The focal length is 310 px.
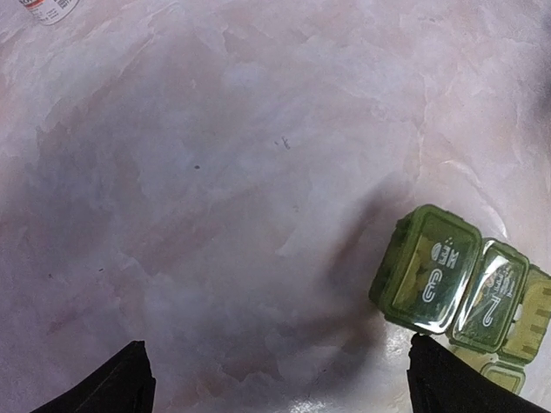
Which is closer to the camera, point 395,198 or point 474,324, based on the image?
point 474,324

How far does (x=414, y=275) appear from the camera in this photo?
0.298 feet

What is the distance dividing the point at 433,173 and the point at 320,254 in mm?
60

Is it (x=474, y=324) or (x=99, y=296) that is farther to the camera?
(x=99, y=296)

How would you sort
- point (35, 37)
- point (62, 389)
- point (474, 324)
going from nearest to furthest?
1. point (474, 324)
2. point (62, 389)
3. point (35, 37)

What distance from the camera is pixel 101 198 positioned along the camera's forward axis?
0.398 ft

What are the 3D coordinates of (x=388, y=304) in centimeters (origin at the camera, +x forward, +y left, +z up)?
(9.1, -3.6, -3.1)

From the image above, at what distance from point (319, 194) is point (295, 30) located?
0.258 ft

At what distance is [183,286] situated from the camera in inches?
4.59

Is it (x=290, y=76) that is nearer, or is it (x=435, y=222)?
(x=435, y=222)

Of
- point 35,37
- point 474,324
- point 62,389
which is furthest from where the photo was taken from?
point 35,37

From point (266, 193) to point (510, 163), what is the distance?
4.72 inches

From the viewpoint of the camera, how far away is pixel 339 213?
0.119m

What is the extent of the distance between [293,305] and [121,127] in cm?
10.7

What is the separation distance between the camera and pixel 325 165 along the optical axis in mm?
121

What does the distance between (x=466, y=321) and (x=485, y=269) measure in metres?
0.020

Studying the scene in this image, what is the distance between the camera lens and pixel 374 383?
0.110 metres

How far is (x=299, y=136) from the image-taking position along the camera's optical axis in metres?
0.122

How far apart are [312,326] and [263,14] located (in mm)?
143

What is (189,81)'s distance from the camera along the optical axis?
0.126 meters

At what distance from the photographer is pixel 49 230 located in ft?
0.394

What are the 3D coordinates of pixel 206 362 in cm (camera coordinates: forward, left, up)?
(11.3, 2.8, -6.4)

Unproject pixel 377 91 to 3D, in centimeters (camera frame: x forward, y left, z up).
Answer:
(12.4, -4.5, 5.0)
